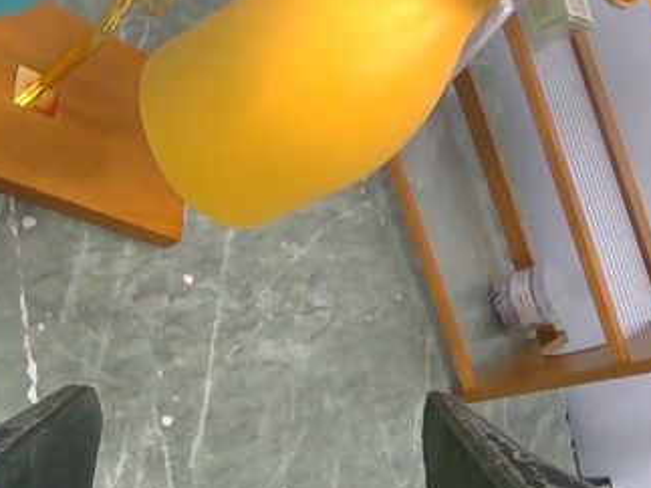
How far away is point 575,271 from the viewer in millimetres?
806

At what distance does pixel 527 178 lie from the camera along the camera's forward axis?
855mm

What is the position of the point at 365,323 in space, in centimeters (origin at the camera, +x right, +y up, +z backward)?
(3.2, -6.4, -63.2)

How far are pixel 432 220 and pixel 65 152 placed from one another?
387 mm

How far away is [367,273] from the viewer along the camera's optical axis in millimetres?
652

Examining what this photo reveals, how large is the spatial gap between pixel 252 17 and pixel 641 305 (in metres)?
0.508

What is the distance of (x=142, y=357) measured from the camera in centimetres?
46.8

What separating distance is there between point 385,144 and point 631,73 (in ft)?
2.275

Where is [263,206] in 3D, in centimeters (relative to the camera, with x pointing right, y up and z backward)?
(-2.3, 1.3, -29.0)

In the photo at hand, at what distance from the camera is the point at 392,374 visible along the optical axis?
63.9cm

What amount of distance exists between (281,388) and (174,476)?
0.111 m

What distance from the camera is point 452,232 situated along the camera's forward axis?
30.15 inches

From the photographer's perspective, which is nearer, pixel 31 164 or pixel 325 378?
pixel 31 164

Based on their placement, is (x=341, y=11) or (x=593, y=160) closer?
(x=341, y=11)

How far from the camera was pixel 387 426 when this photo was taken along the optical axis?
617 millimetres

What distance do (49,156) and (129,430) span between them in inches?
6.40

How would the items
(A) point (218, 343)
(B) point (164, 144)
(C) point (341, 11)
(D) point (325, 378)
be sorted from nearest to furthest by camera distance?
(C) point (341, 11) → (B) point (164, 144) → (A) point (218, 343) → (D) point (325, 378)

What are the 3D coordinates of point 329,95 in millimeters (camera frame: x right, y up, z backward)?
(1, 46, -253)

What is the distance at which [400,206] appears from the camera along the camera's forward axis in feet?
2.335

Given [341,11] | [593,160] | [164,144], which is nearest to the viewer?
[341,11]

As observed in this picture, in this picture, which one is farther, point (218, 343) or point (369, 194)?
point (369, 194)

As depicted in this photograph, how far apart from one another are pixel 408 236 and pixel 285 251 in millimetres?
159

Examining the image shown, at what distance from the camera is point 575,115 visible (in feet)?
2.172
